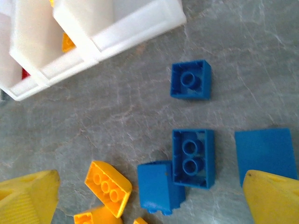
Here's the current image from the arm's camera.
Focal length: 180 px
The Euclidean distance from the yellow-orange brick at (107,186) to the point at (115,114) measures 8.9cm.
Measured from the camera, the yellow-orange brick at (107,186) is 21.2cm away.
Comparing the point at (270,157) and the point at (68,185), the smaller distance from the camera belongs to the point at (270,157).
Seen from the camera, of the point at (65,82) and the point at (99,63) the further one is the point at (65,82).
